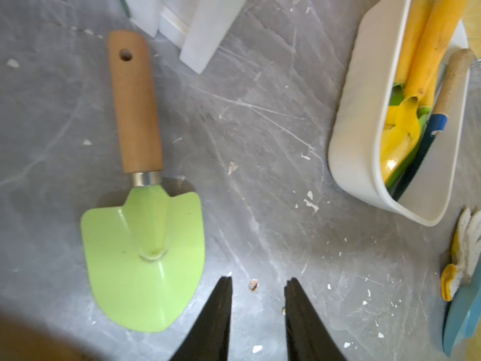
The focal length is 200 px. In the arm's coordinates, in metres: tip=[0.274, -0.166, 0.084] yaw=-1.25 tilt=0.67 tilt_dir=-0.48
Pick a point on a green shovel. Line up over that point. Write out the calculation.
Green shovel: pixel (144, 238)
Going straight down, the gripper lands at: (206, 239)
Error right in the picture ≈ -0.045 m
Error up in the picture ≈ 0.013 m
Picture right, in the arm's axes = (cos(yaw), sin(yaw)) = (cos(-1.25), sin(-1.25)) = (0.315, -0.949)
Picture up, in the arm's axes = (-sin(yaw), cos(yaw)) = (0.949, 0.315)
Move = error right × picture right + error up × picture up = -0.045 × (0.315, -0.949) + 0.013 × (0.949, 0.315) = (-0.002, 0.047) m
Target = tip + move = (0.274, -0.166) + (-0.002, 0.047) = (0.272, -0.119) m
Distance to move = √((-0.002)² + 0.047²) = 0.047 m
Lined up before moving (within 0.02 m)? 0.047 ≥ 0.02, so no
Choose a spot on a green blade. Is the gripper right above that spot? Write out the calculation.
Green blade: pixel (144, 291)
Going straight down, the gripper lands at: (206, 239)
Error right in the picture ≈ -0.046 m
Error up in the picture ≈ -0.023 m
Picture right, in the arm's axes = (cos(yaw), sin(yaw)) = (cos(-1.25), sin(-1.25)) = (0.315, -0.949)
Picture up, in the arm's axes = (-sin(yaw), cos(yaw)) = (0.949, 0.315)
Move = error right × picture right + error up × picture up = -0.046 × (0.315, -0.949) + (-0.023) × (0.949, 0.315) = (-0.036, 0.036) m
Target = tip + move = (0.274, -0.166) + (-0.036, 0.036) = (0.238, -0.130) m
Distance to move = √((-0.036)² + 0.036²) = 0.051 m
Lined up (within 0.02 m)? 0.051 ≥ 0.02, so no
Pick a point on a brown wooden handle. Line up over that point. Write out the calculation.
Brown wooden handle: pixel (130, 55)
Going straight down, the gripper lands at: (206, 239)
Error right in the picture ≈ -0.051 m
Error up in the picture ≈ 0.117 m
Picture right, in the arm's axes = (cos(yaw), sin(yaw)) = (cos(-1.25), sin(-1.25)) = (0.315, -0.949)
Picture up, in the arm's axes = (-sin(yaw), cos(yaw)) = (0.949, 0.315)
Move = error right × picture right + error up × picture up = -0.051 × (0.315, -0.949) + 0.117 × (0.949, 0.315) = (0.095, 0.085) m
Target = tip + move = (0.274, -0.166) + (0.095, 0.085) = (0.369, -0.081) m
Distance to move = √(0.095² + 0.085²) = 0.127 m
Lined up before moving (within 0.02 m)? 0.127 ≥ 0.02, so no
